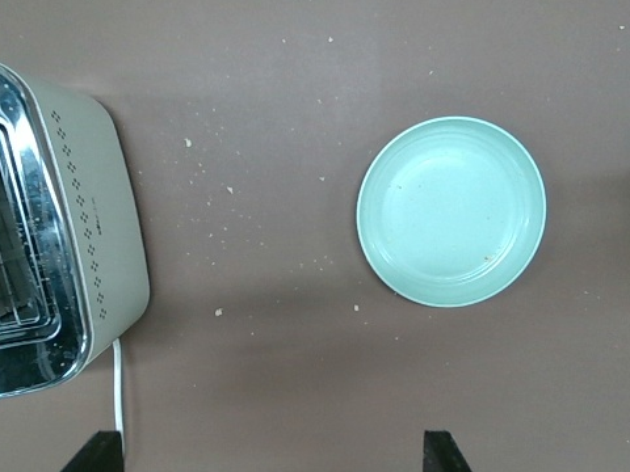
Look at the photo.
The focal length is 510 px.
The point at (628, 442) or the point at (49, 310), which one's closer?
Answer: The point at (49, 310)
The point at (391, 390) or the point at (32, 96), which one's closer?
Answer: The point at (32, 96)
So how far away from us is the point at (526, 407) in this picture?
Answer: 58.4cm
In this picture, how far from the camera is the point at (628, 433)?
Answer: 59.2cm
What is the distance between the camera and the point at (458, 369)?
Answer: 57.6cm
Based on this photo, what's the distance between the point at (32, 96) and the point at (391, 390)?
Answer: 45.5cm
